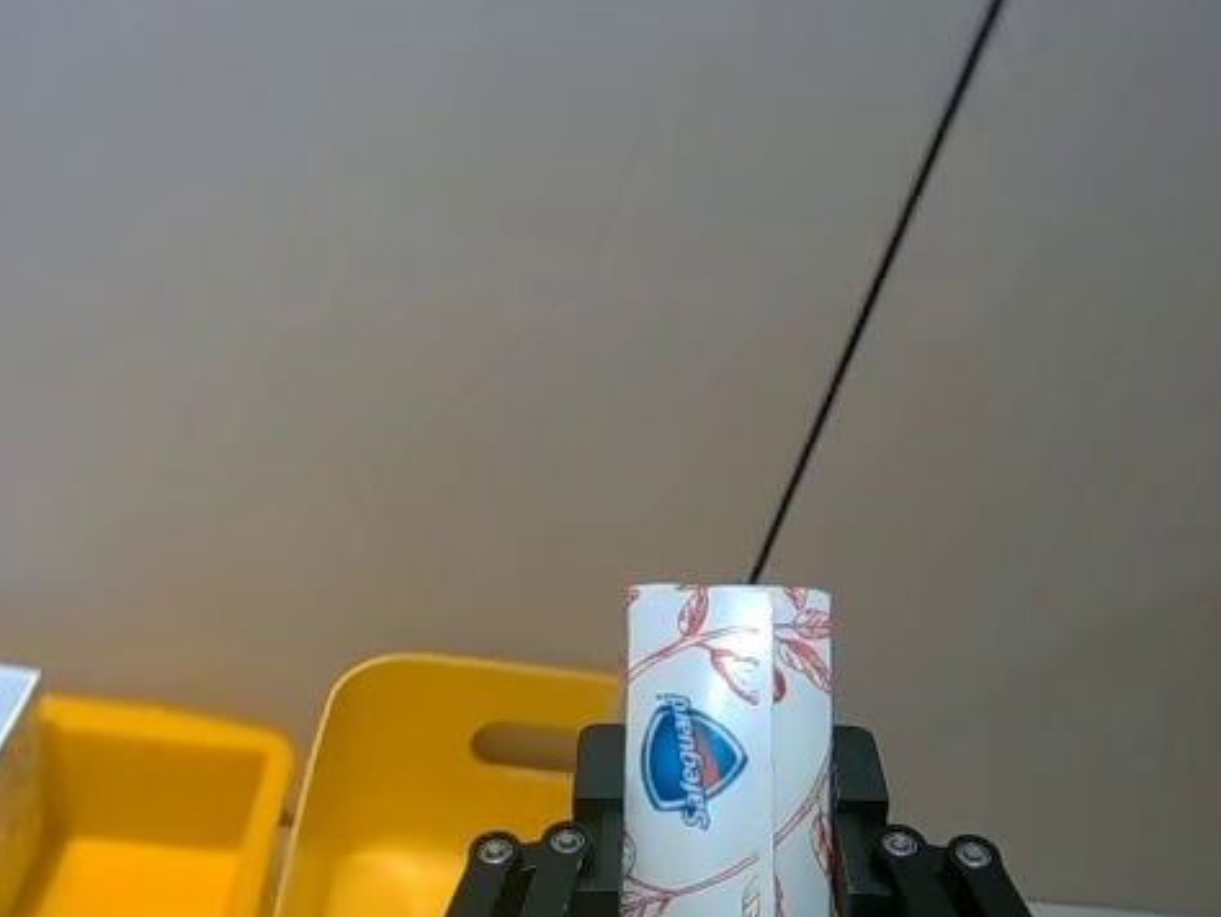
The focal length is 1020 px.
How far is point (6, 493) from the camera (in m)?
0.355
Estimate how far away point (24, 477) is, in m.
0.352
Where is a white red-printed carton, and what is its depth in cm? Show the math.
Location: (725, 725)
Edges: (624, 777), (830, 777)
Size in the image = 830 - 624 = 206 px
Physical size ≈ 3.2 cm
Distance from the camera = focal length × physical size / size in the image = 1020 × 3.2 / 206 = 15.8 cm
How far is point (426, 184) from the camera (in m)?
0.306
